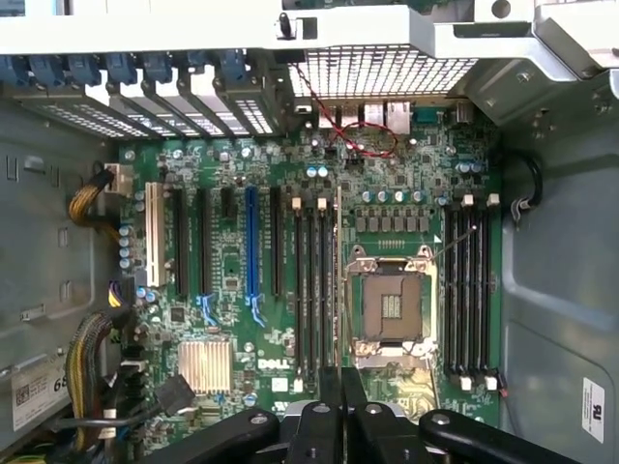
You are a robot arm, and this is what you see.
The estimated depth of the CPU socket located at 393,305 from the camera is 32.0 cm.
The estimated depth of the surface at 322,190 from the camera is 32.0 cm.
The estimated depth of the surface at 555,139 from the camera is 23.9 cm.
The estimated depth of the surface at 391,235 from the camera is 31.9 cm.
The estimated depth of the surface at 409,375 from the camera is 32.2 cm.
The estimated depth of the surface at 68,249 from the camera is 27.3 cm.
